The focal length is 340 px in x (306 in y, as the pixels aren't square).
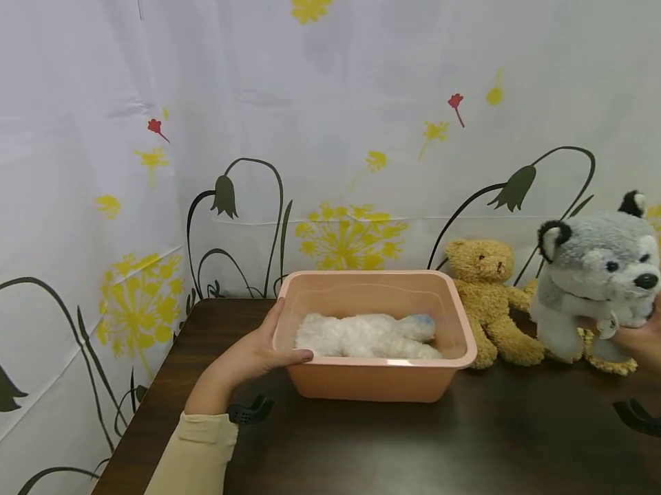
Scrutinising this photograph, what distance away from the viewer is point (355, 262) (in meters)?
0.809

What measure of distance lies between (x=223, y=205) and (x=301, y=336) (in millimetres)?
358

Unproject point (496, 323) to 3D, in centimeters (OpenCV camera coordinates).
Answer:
(34.7, 17.6, 71.2)

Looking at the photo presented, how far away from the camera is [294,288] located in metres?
0.648

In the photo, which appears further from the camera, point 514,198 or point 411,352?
point 514,198

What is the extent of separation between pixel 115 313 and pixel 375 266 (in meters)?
0.552

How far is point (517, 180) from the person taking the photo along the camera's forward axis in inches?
27.34

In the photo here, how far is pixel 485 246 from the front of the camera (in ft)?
2.395

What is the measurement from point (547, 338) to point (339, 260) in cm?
44.5

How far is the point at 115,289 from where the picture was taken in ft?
1.995

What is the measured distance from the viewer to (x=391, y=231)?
77.0cm

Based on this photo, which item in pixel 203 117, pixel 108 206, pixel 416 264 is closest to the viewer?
pixel 108 206

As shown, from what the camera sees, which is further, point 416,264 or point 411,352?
point 416,264

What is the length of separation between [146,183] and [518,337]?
77.1 cm

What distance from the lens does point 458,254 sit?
743mm

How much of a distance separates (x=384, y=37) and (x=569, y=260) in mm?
456

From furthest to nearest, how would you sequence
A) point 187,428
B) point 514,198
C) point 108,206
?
1. point 514,198
2. point 108,206
3. point 187,428

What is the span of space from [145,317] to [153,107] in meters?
0.440

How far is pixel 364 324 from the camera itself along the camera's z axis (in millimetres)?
654

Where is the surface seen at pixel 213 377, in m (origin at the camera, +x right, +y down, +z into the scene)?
(-0.159, 0.198, 0.454)

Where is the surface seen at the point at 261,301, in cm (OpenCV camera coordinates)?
(-18.5, 16.0, 88.8)

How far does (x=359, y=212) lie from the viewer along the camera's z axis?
2.416 feet

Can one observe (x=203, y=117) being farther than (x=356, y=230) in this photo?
No
